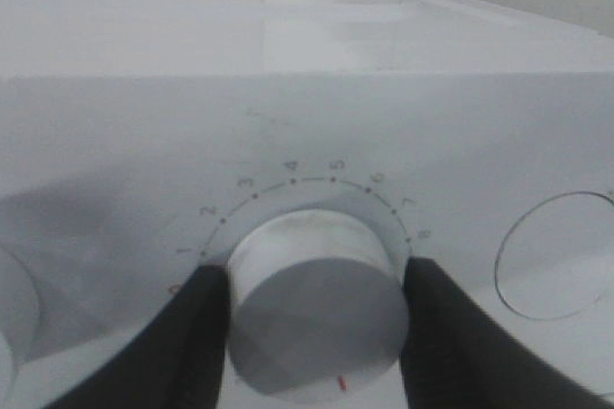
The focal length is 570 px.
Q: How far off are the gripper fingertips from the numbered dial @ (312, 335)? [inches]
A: About 0.5 inches from the numbered dial @ (312, 335).
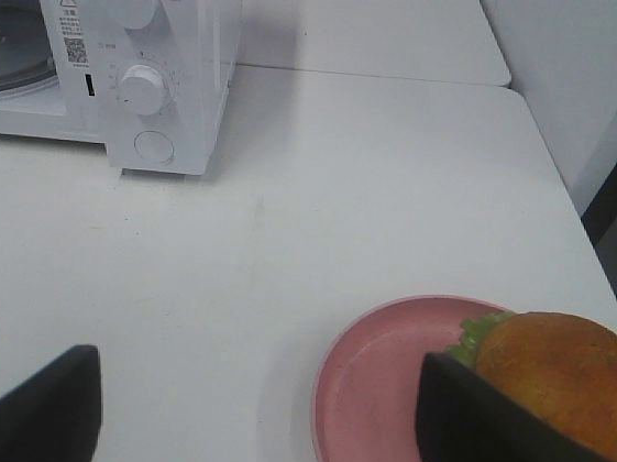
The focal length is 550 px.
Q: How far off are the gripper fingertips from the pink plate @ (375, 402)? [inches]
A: About 10.9 inches from the pink plate @ (375, 402).
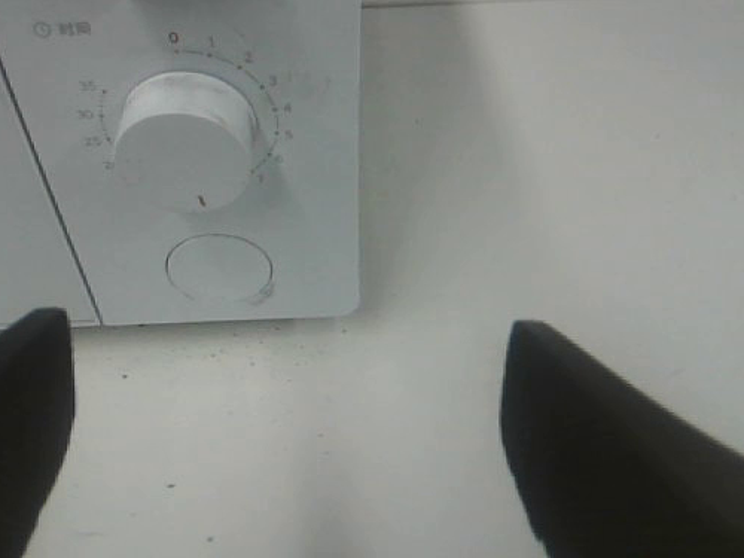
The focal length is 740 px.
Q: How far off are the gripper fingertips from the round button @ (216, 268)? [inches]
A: About 5.0 inches from the round button @ (216, 268).
